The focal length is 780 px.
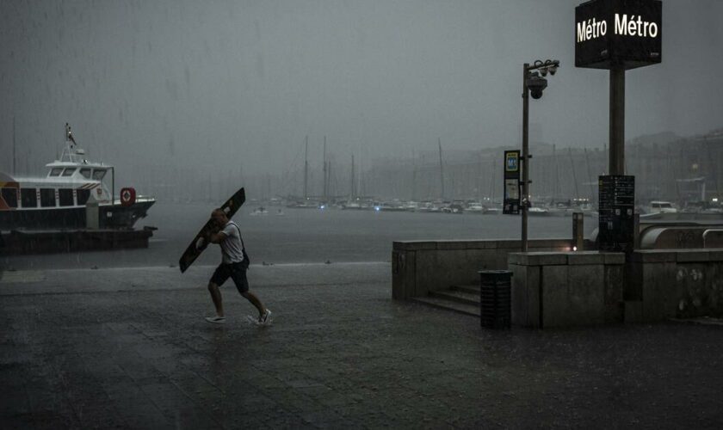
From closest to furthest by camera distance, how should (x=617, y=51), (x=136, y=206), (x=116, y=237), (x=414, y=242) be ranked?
(x=617, y=51) < (x=414, y=242) < (x=116, y=237) < (x=136, y=206)

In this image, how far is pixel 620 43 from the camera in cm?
1241

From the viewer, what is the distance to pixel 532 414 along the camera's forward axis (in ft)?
22.0

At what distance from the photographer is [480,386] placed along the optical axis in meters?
7.81

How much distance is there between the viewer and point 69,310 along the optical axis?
13664 mm

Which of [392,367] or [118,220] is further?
[118,220]

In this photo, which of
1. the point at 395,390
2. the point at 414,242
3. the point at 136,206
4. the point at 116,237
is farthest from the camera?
the point at 136,206

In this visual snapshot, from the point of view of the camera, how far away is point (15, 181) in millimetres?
53312

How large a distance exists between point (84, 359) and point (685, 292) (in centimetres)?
921

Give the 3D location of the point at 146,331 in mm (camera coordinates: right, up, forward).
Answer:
(-3091, -1679, 11281)

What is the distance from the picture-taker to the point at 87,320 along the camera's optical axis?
12.4 m

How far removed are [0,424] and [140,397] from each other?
51.3 inches

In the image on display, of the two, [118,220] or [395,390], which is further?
[118,220]

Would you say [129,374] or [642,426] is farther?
[129,374]

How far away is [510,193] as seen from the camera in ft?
55.1

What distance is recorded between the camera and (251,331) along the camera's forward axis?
1140cm

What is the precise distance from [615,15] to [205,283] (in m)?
11.2

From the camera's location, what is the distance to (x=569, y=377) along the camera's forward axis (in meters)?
8.26

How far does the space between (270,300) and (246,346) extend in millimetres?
5101

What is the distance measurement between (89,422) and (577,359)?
5533 millimetres

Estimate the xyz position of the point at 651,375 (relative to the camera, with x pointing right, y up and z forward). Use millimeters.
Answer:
(3095, -1710, 8352)

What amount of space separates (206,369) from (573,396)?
3907 millimetres

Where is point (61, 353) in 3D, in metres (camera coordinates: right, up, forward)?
(-3.64, -1.69, 9.52)
